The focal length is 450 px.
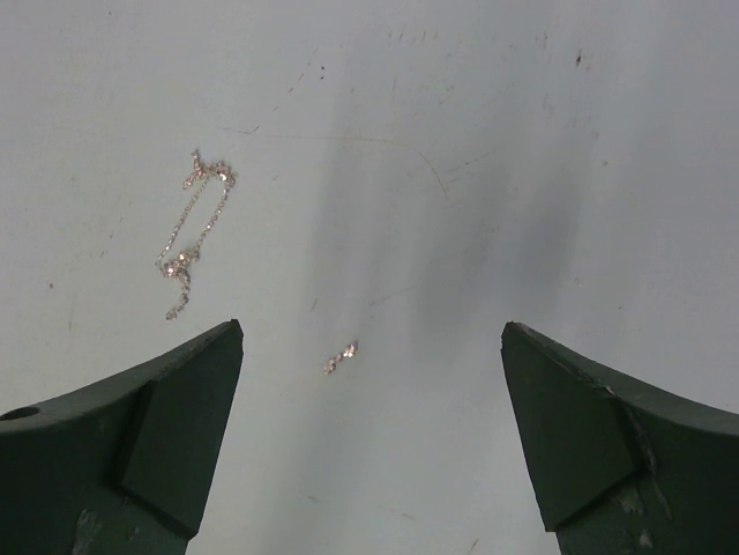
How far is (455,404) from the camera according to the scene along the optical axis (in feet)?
0.889

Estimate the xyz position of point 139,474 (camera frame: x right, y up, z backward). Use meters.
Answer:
(-0.045, -0.037, -0.085)

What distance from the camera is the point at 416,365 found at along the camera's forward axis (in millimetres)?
277

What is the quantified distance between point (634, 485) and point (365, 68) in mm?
277

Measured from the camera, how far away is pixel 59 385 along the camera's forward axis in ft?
1.167

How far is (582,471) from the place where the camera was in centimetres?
9.2

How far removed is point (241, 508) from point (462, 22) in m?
0.348

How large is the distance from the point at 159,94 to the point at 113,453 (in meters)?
0.325

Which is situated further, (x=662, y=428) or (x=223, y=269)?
(x=223, y=269)

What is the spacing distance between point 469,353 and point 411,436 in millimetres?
63

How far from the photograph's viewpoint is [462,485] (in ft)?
0.884

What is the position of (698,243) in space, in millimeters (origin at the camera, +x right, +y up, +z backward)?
(172, 20, -237)

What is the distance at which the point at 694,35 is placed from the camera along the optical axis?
0.782ft

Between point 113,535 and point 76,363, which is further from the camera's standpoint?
point 76,363

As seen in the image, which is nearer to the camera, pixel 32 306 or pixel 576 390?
pixel 576 390

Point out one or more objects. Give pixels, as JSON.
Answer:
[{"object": "chain", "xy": [192, 229]}]

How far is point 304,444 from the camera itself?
297 millimetres

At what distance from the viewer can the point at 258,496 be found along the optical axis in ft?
1.007
